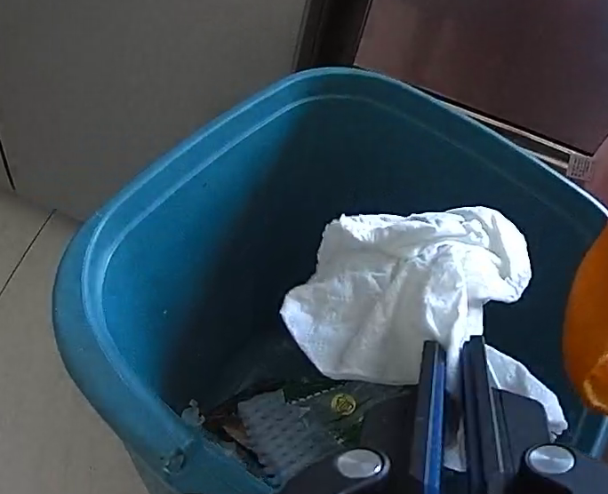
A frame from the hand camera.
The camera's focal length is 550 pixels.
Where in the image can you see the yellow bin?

yellow bin not found

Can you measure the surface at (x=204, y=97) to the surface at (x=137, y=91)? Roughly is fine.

0.10 metres

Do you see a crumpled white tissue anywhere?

yes

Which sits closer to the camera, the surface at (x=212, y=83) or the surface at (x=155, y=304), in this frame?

the surface at (x=155, y=304)

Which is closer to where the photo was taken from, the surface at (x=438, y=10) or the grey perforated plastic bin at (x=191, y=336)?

not in frame

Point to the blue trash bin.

(x=152, y=219)

